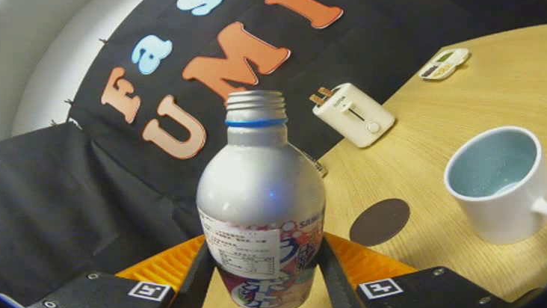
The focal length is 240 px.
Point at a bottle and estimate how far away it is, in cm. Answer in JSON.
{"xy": [261, 209], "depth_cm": 9.4}
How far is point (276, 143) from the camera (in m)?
0.105
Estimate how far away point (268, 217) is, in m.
0.094
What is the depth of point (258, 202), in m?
0.095
